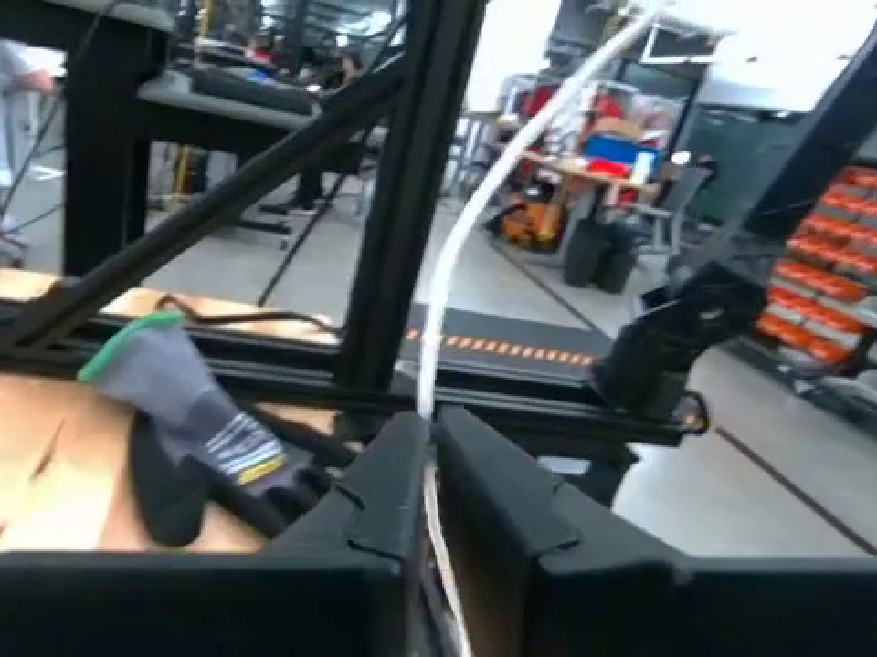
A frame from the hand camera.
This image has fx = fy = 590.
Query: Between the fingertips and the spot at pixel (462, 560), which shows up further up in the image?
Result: The fingertips
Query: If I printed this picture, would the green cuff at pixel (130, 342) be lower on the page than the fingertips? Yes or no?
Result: No
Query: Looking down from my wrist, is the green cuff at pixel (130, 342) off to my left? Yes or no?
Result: Yes
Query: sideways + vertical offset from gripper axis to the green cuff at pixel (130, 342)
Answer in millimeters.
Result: 155 mm left / 65 mm down
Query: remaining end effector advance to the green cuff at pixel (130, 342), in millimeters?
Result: About 220 mm
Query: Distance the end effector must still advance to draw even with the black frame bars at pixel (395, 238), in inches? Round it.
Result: About 11 in
